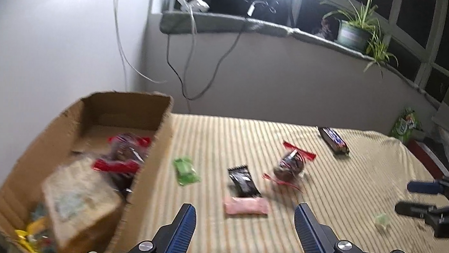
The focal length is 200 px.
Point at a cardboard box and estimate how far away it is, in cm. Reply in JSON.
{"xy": [102, 115], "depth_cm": 26.7}
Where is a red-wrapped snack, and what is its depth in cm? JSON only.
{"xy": [292, 163], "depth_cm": 25.4}
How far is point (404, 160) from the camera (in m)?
0.386
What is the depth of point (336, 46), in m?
0.582
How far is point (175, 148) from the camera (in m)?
0.275
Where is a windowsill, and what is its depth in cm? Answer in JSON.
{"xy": [175, 21], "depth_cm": 48.0}
